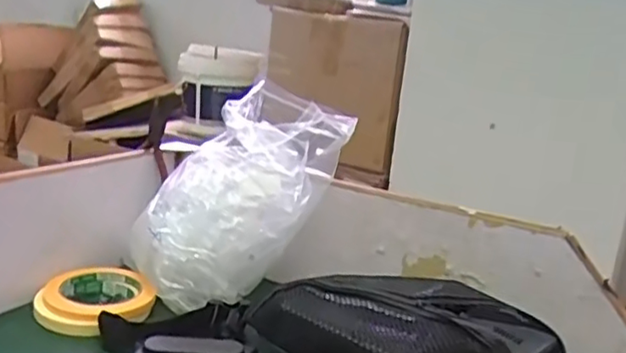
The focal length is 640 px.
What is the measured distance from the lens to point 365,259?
2.223 ft

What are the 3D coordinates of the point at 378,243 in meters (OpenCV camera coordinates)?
(0.068, 0.069, 0.659)

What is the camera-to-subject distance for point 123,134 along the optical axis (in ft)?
6.64

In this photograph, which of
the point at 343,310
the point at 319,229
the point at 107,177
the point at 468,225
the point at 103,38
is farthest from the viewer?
the point at 103,38

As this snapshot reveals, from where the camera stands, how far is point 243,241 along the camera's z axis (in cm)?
61.7

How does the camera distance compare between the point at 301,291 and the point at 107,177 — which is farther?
the point at 107,177

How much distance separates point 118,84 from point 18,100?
42.9 cm

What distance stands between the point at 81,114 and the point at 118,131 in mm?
230

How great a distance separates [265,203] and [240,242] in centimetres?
4.7

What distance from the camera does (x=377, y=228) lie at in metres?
0.66

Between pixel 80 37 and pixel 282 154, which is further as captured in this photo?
pixel 80 37

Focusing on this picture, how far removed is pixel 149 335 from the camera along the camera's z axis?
55.0cm

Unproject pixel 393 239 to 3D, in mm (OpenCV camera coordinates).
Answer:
(82, 64, 650)

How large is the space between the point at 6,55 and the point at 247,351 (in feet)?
6.97

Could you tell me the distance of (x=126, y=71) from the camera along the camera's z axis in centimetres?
218.5

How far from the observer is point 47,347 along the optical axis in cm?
56.5

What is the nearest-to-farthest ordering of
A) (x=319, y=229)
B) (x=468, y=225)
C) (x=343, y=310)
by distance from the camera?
(x=343, y=310) → (x=468, y=225) → (x=319, y=229)

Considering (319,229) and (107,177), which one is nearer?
(319,229)

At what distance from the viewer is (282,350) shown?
55.9cm

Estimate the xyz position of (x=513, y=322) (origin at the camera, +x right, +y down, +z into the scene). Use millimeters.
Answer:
(160, 116, 509)

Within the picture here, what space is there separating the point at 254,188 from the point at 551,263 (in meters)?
0.28

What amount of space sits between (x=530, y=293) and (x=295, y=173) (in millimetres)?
248

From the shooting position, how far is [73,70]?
7.755ft
